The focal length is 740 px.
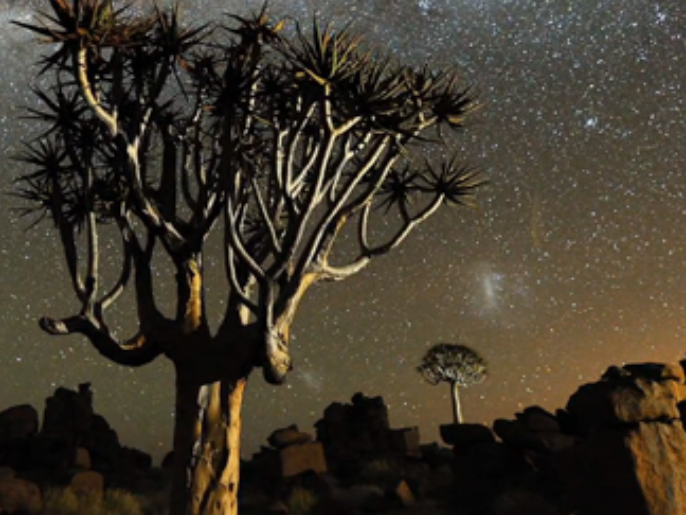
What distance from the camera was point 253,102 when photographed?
10108 mm

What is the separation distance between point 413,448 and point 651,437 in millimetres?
14763

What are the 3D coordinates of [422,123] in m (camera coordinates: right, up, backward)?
(1.15, 1.98, -11.11)

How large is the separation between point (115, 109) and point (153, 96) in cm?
55

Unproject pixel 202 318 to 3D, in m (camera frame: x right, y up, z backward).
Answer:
(-1.85, -0.80, -9.53)

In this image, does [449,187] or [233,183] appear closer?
[233,183]

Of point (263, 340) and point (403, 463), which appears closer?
point (263, 340)

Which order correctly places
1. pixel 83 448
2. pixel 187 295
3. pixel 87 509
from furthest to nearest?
pixel 83 448 → pixel 87 509 → pixel 187 295

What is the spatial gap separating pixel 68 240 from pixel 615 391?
767 cm

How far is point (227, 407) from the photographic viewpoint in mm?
8822

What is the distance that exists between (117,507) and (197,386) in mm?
8242

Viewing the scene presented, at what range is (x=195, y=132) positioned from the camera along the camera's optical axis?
31.7ft

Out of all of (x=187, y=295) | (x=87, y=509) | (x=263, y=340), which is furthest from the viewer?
(x=87, y=509)

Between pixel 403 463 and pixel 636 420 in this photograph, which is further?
pixel 403 463

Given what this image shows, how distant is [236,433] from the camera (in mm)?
8960

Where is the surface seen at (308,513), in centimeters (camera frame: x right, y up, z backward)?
(-82, -572, -1667)

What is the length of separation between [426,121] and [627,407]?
189 inches

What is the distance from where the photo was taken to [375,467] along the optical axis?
69.5 feet

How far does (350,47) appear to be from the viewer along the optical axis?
9378 mm

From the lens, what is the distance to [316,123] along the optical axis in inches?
417

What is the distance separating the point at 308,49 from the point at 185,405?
4.58m

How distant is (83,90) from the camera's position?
333 inches

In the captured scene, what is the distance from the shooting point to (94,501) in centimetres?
1509
